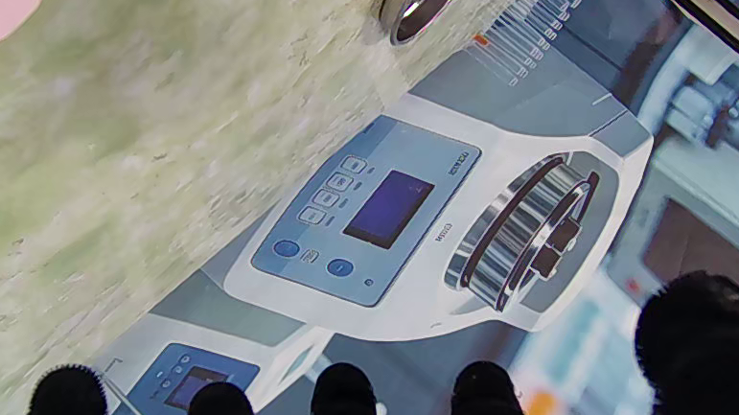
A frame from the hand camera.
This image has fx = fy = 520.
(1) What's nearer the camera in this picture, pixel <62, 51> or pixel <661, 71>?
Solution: Pixel <62, 51>
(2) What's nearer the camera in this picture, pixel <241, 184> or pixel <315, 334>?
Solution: Pixel <241, 184>
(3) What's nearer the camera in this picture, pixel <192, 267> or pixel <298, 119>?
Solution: Pixel <298, 119>
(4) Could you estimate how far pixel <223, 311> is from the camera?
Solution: 60.0 centimeters
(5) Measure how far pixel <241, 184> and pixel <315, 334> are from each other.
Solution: 23.0 centimeters
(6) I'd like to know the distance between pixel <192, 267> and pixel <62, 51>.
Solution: 38.8 centimeters
